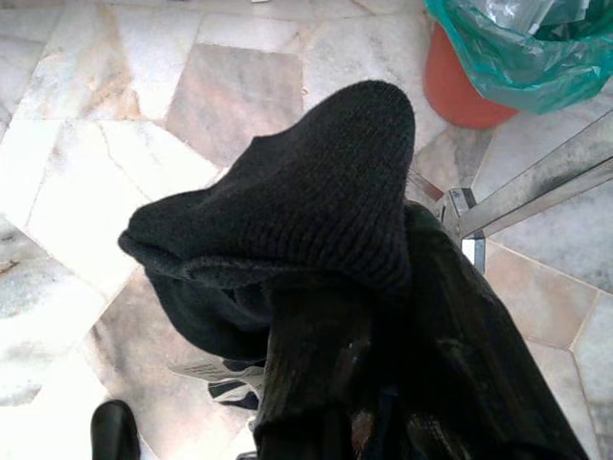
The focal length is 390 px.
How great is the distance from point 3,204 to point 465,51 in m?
0.851

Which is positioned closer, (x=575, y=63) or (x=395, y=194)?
(x=395, y=194)

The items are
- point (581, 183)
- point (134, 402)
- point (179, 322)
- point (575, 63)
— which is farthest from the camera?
point (134, 402)

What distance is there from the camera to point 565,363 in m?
0.650

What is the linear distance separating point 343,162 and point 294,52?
813mm

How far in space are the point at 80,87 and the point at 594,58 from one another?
88.9 centimetres

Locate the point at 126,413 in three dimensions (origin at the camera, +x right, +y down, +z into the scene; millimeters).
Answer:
(-294, 307, 626)

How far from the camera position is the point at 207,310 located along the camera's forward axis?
0.352 ft

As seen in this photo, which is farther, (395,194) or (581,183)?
(581,183)

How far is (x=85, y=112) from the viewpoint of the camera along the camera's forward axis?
2.575 feet

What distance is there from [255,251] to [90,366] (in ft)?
2.417

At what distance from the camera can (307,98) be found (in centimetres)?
76.8

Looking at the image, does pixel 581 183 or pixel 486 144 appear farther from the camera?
pixel 486 144

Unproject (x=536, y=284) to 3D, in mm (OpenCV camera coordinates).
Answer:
(401, 104, 677)

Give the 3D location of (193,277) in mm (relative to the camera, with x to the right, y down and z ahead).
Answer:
(-20, 9, 70)

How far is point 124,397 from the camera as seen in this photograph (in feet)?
2.107

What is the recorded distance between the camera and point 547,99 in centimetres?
49.1

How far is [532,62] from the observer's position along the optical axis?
18.76 inches

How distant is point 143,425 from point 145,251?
0.682m

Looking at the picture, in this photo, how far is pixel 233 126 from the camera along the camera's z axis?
0.760m

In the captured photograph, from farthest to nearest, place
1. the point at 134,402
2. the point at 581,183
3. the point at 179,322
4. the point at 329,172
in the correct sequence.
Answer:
1. the point at 134,402
2. the point at 581,183
3. the point at 179,322
4. the point at 329,172

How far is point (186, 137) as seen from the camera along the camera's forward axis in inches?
29.87

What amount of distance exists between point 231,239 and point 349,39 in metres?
0.836
